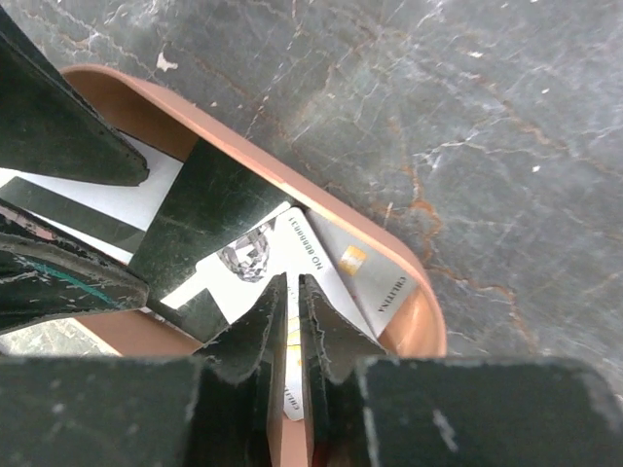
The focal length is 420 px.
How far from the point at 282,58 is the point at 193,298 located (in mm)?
112

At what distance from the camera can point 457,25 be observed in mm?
165

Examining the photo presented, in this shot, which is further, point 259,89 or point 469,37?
point 259,89

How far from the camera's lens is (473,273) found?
179mm

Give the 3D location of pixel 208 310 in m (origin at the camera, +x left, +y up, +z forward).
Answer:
(0.046, -0.035, 0.188)

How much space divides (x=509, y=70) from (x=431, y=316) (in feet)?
0.33

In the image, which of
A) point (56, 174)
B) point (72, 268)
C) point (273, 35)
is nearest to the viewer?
point (72, 268)

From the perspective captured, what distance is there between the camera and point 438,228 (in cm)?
17.9

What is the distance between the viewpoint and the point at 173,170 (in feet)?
0.60

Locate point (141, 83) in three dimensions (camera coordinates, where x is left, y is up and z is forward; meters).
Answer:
(0.063, 0.056, 0.153)

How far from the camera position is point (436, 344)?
0.15m

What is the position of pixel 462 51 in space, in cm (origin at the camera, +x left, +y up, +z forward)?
(-5.9, 7.1, 16.6)

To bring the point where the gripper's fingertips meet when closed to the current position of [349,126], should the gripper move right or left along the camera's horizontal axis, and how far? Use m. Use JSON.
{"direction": "right", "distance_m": 0.023}

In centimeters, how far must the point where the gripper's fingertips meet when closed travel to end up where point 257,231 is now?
3.8

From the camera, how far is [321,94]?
0.18m

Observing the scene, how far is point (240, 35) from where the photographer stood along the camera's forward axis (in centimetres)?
18.3

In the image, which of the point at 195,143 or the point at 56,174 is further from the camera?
the point at 195,143

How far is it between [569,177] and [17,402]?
18.5 cm

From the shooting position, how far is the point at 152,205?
183 millimetres

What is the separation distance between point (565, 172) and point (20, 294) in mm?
191

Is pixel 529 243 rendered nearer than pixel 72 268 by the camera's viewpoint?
No

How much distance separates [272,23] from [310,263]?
0.10 m

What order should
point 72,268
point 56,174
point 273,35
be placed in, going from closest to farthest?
point 72,268 < point 56,174 < point 273,35

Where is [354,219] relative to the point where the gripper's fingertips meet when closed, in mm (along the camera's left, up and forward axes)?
(-22, 22, 1)

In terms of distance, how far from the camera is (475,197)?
0.17m

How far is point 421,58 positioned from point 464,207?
6.2 cm

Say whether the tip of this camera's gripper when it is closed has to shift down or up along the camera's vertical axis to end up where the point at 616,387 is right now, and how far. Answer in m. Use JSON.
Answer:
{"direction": "down", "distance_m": 0.046}
